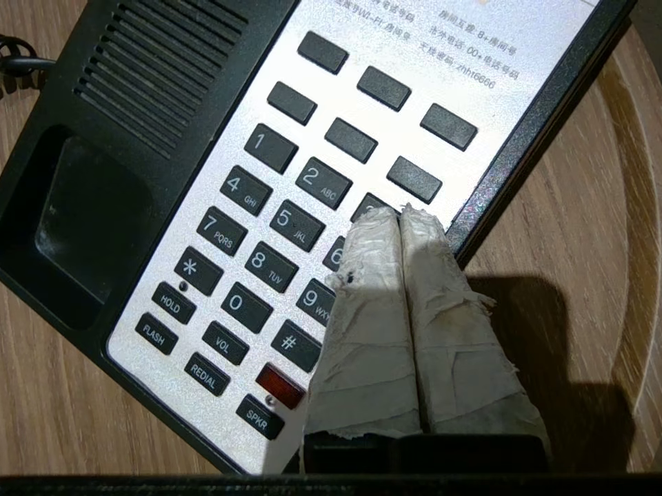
The estimated depth of the keys near <296, 227> from the camera is 13.2 cm.
The camera is separated from point <123, 458> by 17.9 cm.
Ranking point <223, 100> and point <536, 128> by depth, the farther comes out as point <223, 100>.
From the viewpoint of this photo, point <278, 455> is 13.2 cm away.
The depth of point <427, 48> is 12.1 cm.
